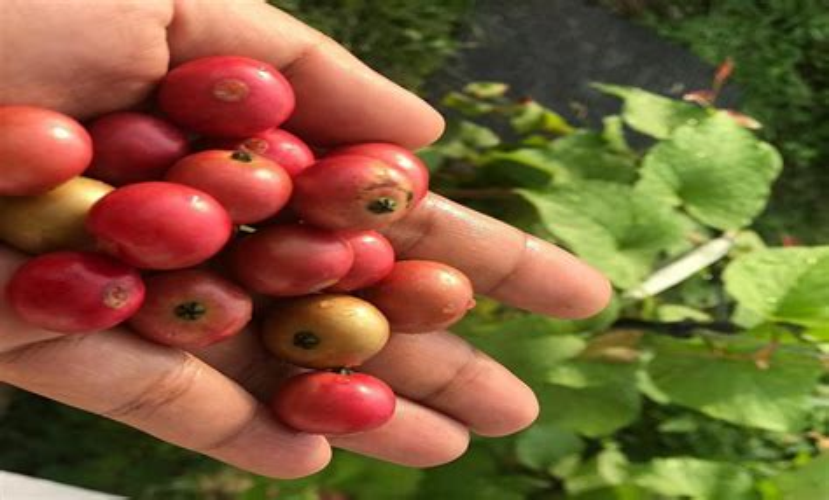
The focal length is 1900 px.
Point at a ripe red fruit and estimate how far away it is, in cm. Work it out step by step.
Position in the image: (160, 224)
Opposite edges: (86, 221), (231, 229)
Span in pixels = sqrt((231 - 86)^2 + (229 - 221)^2) = 145 px
Physical span ≈ 2.4 cm
Depth = focal length * physical span / span in pixels = 1900 * 2.4 / 145 = 31.4 cm
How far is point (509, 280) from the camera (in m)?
0.375
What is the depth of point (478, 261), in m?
0.372
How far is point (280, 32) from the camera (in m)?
0.361
